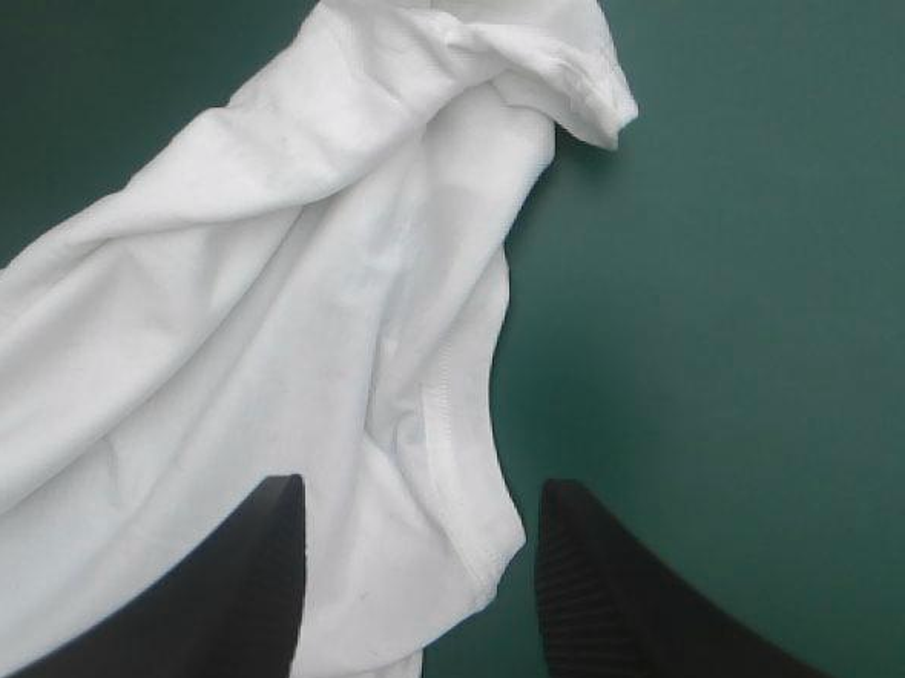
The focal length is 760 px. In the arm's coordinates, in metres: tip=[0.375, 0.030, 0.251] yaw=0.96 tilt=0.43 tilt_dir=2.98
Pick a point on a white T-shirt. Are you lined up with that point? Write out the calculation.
White T-shirt: pixel (283, 302)
Spot straight below the gripper: (501, 429)
Gap right in the picture ≈ -0.082 m
Gap up in the picture ≈ 0.048 m
Picture right, in the arm's axes = (cos(yaw), sin(yaw)) = (cos(0.96), sin(0.96)) = (0.574, 0.819)
Picture up, in the arm's axes = (-sin(yaw), cos(yaw)) = (-0.819, 0.574)
Move = gap right × picture right + gap up × picture up = -0.082 × (0.574, 0.819) + 0.048 × (-0.819, 0.574) = (-0.086, -0.040) m
Target = tip + move = (0.375, 0.030) + (-0.086, -0.040) = (0.289, -0.010) m
Distance to move = √((-0.086)² + (-0.040)²) = 0.095 m
Lined up (within 0.02 m)? 0.095 ≥ 0.02, so no
